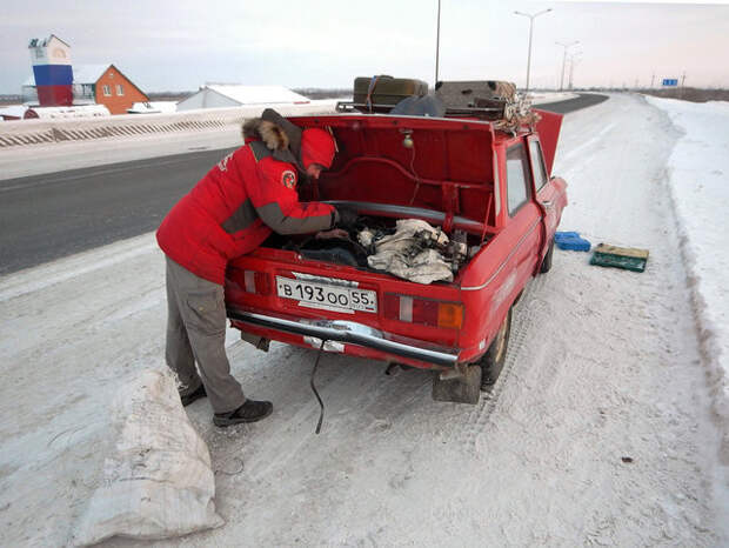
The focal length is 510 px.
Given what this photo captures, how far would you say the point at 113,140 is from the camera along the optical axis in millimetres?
18766

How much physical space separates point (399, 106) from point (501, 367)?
195 centimetres

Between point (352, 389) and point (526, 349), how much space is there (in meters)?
1.41

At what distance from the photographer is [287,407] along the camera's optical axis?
3.21m

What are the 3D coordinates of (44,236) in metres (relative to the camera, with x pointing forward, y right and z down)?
(6.66, -4.21, -0.49)

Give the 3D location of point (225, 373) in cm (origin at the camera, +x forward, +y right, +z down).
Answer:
(299, -82, 59)

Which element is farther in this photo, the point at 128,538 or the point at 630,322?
the point at 630,322

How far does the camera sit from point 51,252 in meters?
6.02

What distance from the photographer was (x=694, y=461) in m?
2.70

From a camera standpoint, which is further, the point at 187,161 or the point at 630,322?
the point at 187,161

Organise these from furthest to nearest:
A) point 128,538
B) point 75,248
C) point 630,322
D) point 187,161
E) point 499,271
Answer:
point 187,161
point 75,248
point 630,322
point 499,271
point 128,538

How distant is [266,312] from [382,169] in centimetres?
134

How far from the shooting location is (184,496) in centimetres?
229

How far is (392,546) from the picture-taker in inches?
88.0

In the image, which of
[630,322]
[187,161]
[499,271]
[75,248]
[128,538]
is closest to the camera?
[128,538]

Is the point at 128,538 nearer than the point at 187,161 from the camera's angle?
Yes

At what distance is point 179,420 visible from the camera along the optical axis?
2520mm

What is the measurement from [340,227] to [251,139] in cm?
109

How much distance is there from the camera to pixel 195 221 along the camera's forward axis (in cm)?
276

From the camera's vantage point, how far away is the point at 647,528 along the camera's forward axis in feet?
7.59

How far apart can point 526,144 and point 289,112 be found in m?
25.3

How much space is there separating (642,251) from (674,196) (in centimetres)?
345

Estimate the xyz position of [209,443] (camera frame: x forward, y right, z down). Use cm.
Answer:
(288, -88, 96)
